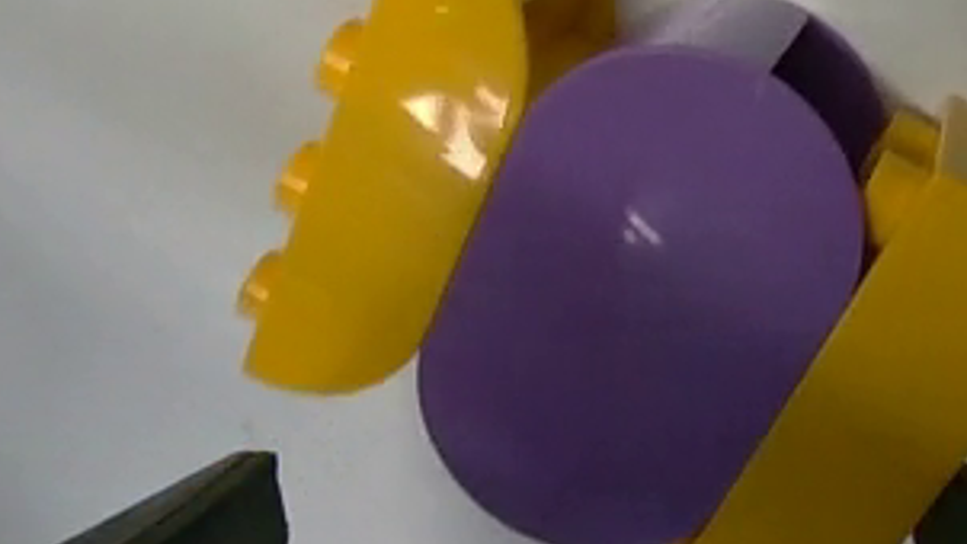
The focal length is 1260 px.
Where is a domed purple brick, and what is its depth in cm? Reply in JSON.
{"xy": [629, 315], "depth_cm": 13.2}
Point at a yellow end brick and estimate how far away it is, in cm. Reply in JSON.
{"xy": [888, 398], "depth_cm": 12.8}
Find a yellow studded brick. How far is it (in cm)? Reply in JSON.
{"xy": [395, 126], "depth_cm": 13.0}
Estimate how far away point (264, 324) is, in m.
0.144
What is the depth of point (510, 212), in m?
0.130
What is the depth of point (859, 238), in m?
0.122
